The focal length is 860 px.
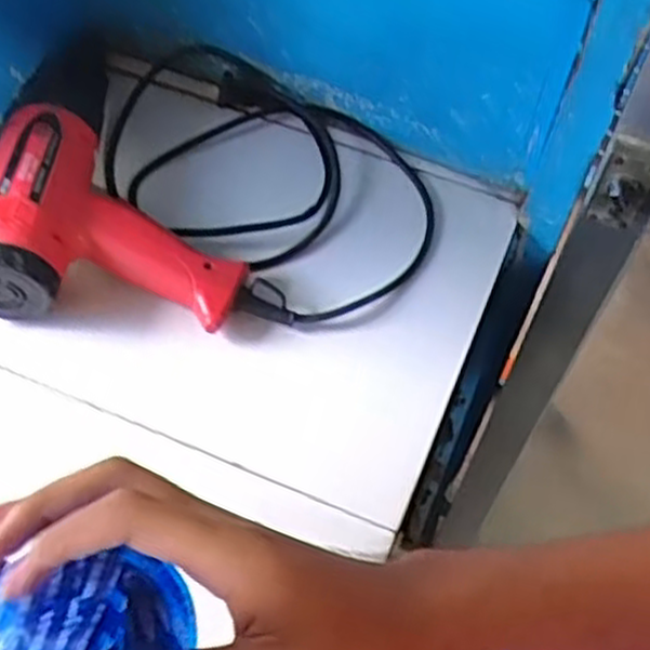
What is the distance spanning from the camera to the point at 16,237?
0.570 meters

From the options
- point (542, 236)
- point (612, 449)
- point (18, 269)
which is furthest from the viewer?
point (612, 449)

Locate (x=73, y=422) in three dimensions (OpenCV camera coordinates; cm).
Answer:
(-16.9, 6.5, 58.9)

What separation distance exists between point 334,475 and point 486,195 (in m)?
0.276

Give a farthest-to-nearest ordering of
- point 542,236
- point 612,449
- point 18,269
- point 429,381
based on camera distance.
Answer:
point 612,449 > point 542,236 > point 429,381 > point 18,269

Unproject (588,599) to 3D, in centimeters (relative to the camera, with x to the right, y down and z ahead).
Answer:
(10.5, 10.9, 34.3)

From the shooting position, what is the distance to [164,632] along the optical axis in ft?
0.916

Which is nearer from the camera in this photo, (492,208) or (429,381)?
(429,381)

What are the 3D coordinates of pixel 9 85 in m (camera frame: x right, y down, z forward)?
(-0.245, -0.186, 0.678)

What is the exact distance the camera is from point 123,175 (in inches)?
29.43

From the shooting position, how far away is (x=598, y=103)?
0.575 meters

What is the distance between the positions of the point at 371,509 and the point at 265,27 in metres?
0.382

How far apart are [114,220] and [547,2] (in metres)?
0.329

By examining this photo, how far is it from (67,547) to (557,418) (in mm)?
1369

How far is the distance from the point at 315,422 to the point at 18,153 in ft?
0.900

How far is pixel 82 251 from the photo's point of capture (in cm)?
60.3

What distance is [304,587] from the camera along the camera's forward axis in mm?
304

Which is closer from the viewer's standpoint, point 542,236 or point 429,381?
point 429,381

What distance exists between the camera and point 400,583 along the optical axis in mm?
333

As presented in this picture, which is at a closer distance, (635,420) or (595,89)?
(595,89)

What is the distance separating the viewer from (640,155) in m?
0.539

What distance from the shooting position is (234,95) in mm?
726

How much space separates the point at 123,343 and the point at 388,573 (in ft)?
1.092
